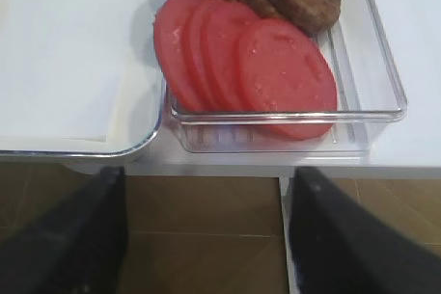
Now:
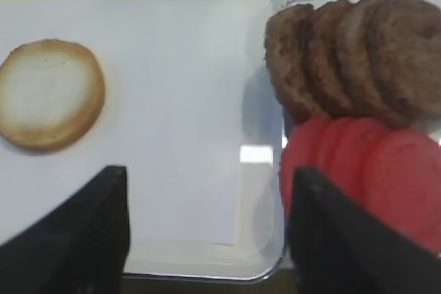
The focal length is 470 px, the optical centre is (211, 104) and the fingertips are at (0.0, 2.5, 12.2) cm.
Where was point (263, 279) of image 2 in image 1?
[130, 153]
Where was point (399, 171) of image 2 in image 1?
[274, 53]
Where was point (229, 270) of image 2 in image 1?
[94, 149]
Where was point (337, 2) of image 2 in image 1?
out of view
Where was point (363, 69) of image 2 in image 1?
out of view
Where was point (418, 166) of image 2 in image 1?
[293, 56]
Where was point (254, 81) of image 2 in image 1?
[145, 5]
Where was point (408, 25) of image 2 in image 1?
out of view
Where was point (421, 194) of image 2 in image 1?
[296, 81]
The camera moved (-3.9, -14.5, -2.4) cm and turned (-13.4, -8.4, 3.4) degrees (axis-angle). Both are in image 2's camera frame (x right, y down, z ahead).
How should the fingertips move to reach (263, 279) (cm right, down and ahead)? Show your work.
Same point in image 1: (130, 153)
Lens distortion: small
With the camera's turn undone = (130, 153) rotated by (13.4, 8.4, -3.4) degrees = (200, 45)
Disparity in y = 45 - 279 = -234 px
Pixels from centre = 45 - 104 = -59 px
Depth = (focal length * move down - pixels from centre * move ahead) / disparity = (470 * (-14.5) - (-59) * (-2.4)) / (-234) = (-6815 - 141.6) / (-234) = -6956.6 / (-234) = 29.7 cm
Right of the camera = (x - centre x) * depth / focal length = (263 - 211) * 29.7 / 470 = 3.3 cm
Down from the camera = (y - centre y) * depth / focal length = (279 - 104) * 29.7 / 470 = 11.1 cm
From the fingertips = (right, down, depth) - fingertips = (3.3, 11.1, 29.7) - (0.0, 2.5, 12.2) = (3.3, 8.6, 17.5) cm
Would the fingertips close on that exact spot? no
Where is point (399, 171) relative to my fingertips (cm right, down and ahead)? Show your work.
Same point in image 1: (274, 53)
Lens distortion: small
With the camera's turn undone = (274, 53) rotated by (13.4, 8.4, -3.4) degrees = (345, -73)
Disparity in y = -73 - 171 = -244 px
Pixels from centre = -73 - 104 = -177 px
Depth = (focal length * move down - pixels from centre * move ahead) / disparity = (470 * (-14.5) - (-177) * (-2.4)) / (-244) = (-6815 - 424.8) / (-244) = -7239.8 / (-244) = 29.7 cm
Right of the camera = (x - centre x) * depth / focal length = (399 - 211) * 29.7 / 470 = 11.9 cm
Down from the camera = (y - centre y) * depth / focal length = (171 - 104) * 29.7 / 470 = 4.2 cm
From the fingertips = (right, down, depth) - fingertips = (11.9, 4.2, 29.7) - (0.0, 2.5, 12.2) = (11.9, 1.7, 17.5) cm
Would the fingertips close on that exact spot? no
